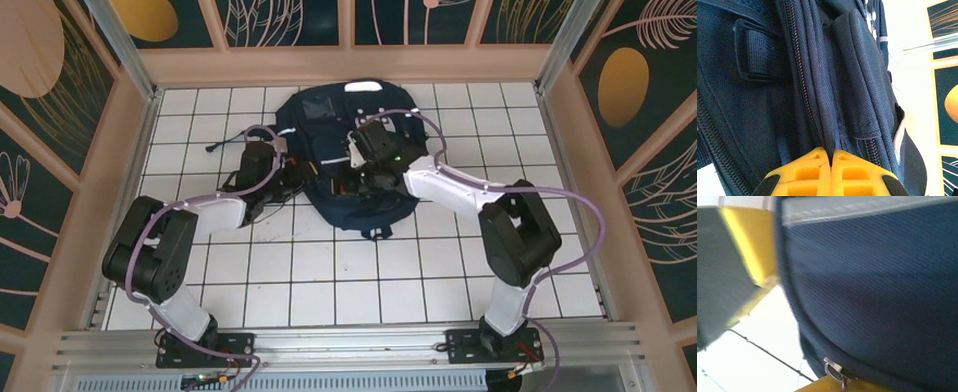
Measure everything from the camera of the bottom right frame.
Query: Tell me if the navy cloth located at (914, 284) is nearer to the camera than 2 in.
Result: nope
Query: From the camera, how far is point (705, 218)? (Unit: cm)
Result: ~9.4 cm
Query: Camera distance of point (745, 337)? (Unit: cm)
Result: ~30.8 cm
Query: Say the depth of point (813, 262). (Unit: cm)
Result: ~8.5 cm
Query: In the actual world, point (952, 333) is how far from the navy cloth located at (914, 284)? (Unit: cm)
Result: ~1.8 cm
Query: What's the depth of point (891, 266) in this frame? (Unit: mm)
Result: ~71 mm
